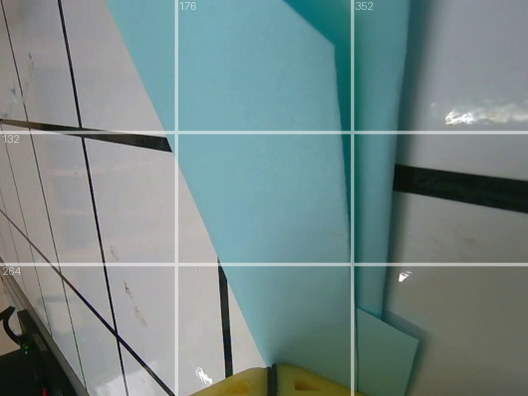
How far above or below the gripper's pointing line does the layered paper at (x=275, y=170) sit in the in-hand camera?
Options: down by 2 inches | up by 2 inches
up by 2 inches
